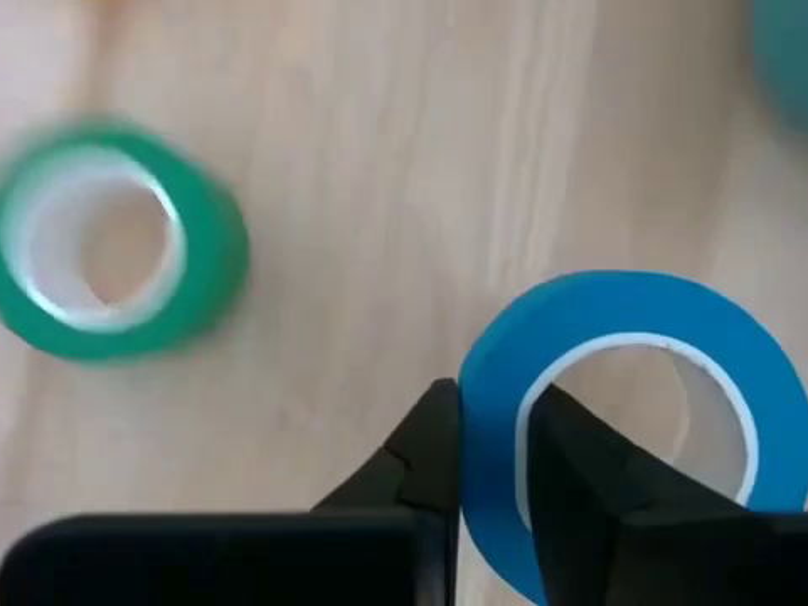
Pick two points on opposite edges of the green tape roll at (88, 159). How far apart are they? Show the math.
Real span ≈ 5.9 cm
Edges: (112, 122), (112, 357)
Span in the image = 357 - 122 = 235 px
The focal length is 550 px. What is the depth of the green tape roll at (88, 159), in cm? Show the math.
Depth = focal length · real span / span in the image = 550 · 5.9 / 235 = 13.8 cm
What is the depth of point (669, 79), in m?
0.165
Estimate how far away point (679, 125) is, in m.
0.165
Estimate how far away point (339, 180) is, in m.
0.162
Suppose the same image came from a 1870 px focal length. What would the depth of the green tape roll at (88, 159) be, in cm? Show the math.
Depth = focal length · real span / span in the image = 1870 · 5.9 / 235 = 46.9 cm
